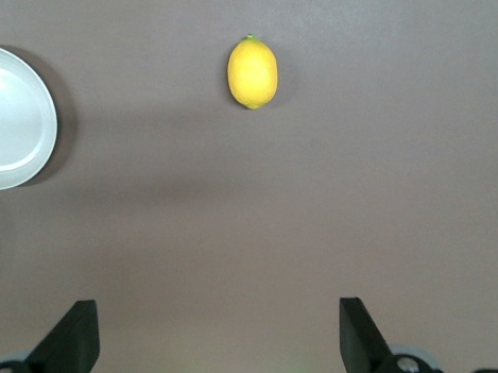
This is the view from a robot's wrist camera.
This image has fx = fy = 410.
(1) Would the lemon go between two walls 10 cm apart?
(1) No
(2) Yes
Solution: 2
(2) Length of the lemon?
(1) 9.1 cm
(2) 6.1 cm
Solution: 1
